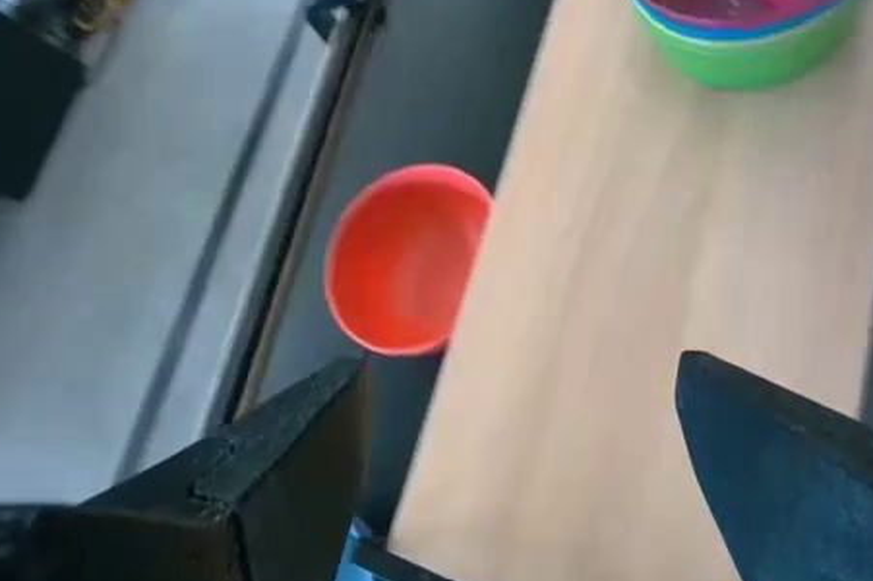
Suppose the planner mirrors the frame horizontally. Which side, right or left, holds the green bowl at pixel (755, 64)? Left.
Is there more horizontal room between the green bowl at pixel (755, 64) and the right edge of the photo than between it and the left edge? No.
